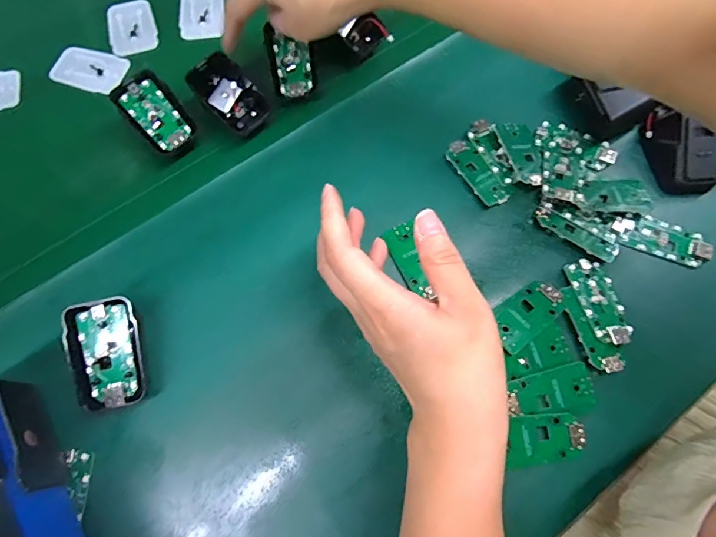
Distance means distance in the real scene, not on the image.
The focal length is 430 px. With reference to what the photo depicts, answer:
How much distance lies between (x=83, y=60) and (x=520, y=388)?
47.2cm

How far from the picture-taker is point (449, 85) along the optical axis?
38.7 cm

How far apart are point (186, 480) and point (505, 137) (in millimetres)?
355

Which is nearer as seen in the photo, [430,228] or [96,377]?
[430,228]

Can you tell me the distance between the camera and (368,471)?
0.917ft

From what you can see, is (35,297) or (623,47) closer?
(623,47)

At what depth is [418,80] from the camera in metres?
0.383

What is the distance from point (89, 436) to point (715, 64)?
1.362 ft

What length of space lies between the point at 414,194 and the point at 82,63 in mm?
337

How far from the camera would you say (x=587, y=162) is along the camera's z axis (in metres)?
0.376

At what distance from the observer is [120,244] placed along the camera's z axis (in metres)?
0.325

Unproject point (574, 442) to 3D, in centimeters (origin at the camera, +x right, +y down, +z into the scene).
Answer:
(14.0, 11.3, 29.1)

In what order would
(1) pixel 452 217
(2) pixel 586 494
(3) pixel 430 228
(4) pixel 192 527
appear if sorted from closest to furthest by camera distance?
1. (3) pixel 430 228
2. (4) pixel 192 527
3. (2) pixel 586 494
4. (1) pixel 452 217

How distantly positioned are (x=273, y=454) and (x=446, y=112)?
0.309m

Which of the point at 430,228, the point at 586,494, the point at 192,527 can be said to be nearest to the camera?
the point at 430,228

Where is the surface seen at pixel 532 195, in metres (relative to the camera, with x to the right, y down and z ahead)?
(0.141, -0.060, 0.363)

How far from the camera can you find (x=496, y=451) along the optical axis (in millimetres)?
203

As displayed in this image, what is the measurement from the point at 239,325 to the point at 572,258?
0.254 metres

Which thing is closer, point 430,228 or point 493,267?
point 430,228

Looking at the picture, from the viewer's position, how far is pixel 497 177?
14.21 inches

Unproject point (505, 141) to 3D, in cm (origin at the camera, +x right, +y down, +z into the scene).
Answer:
(12.2, -10.6, 36.9)

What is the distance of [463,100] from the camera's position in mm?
386

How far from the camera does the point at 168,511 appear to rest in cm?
26.0
